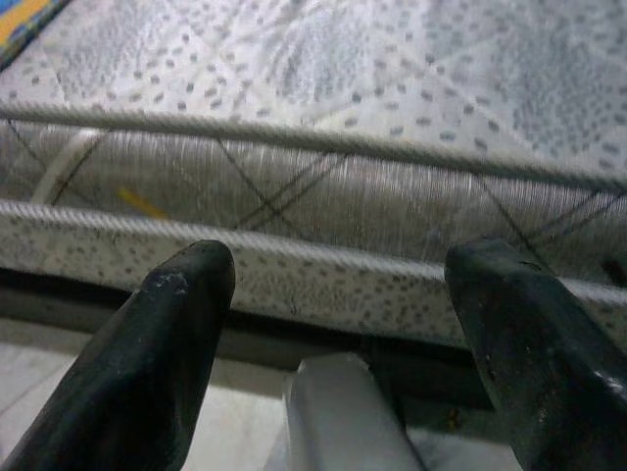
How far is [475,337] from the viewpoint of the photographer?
86 mm

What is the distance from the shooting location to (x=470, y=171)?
0.693ft

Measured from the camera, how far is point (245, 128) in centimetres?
23.4

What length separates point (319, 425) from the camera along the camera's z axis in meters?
0.22

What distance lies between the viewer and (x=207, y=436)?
525mm

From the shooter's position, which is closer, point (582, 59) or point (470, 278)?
point (470, 278)

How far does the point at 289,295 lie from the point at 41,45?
0.882 feet

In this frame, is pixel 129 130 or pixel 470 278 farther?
pixel 129 130

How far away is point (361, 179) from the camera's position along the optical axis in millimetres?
223

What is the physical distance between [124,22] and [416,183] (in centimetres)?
26.2

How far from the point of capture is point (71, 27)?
1.012ft

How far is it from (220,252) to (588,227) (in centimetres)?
20.0

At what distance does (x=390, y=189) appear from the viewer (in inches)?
8.68

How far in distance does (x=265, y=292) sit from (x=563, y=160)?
0.766 ft

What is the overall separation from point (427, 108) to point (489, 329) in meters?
0.18

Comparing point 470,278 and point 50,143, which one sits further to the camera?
point 50,143

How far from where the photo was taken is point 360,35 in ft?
0.90

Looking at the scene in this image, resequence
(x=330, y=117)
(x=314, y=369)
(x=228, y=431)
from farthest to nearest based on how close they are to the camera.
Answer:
(x=228, y=431) > (x=314, y=369) > (x=330, y=117)

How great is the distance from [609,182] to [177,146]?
0.24 metres

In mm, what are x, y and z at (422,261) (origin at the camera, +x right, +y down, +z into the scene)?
(64, 15, 240)

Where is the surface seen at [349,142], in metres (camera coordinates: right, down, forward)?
(0.019, -0.053, 0.224)

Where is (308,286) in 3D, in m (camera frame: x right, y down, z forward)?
(-0.006, 0.037, 0.305)

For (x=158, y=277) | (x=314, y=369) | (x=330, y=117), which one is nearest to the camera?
(x=158, y=277)
